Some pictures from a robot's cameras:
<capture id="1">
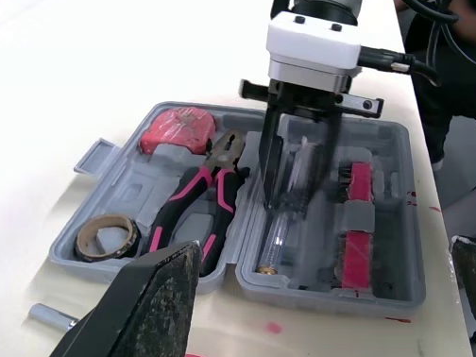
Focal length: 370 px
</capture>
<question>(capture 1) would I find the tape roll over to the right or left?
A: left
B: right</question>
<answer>A</answer>
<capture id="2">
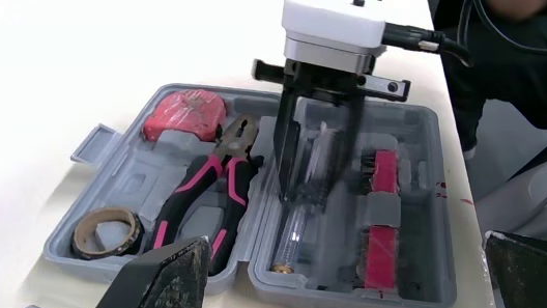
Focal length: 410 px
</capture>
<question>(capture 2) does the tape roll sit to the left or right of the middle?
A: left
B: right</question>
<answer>A</answer>
